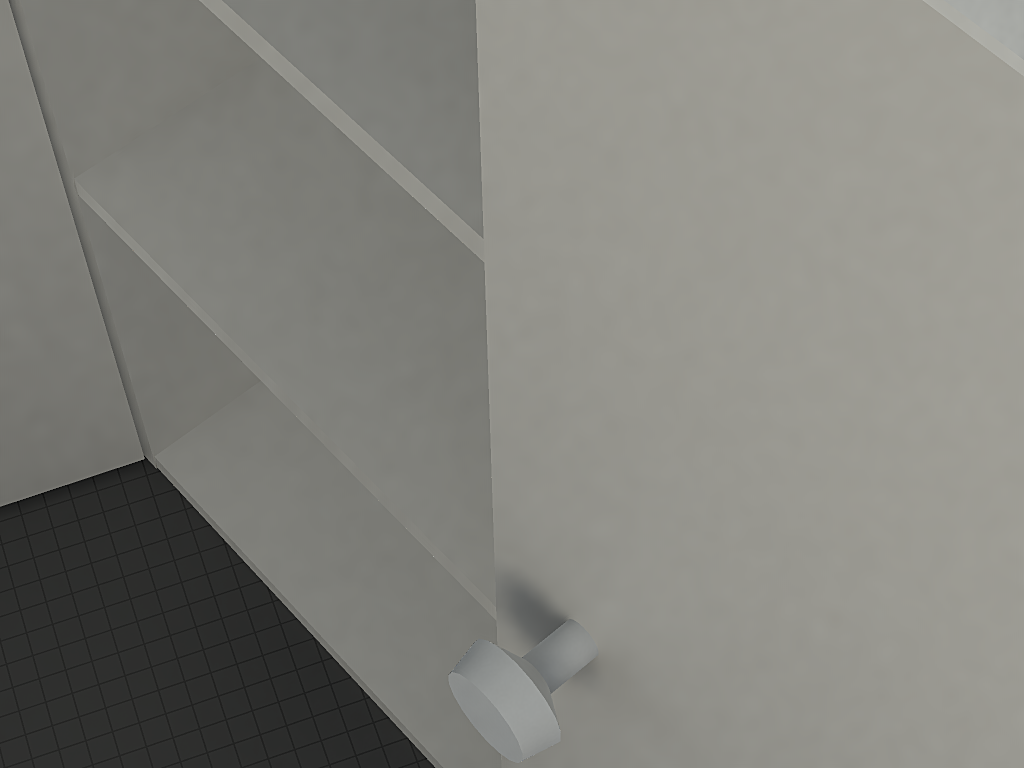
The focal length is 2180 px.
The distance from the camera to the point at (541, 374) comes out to 40 cm.
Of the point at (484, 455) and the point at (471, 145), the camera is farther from the point at (484, 455).
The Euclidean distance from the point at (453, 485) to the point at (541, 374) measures 18 cm.
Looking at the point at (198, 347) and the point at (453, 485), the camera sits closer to the point at (453, 485).
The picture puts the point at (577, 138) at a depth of 33 cm.
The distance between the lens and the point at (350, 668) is 72 cm.
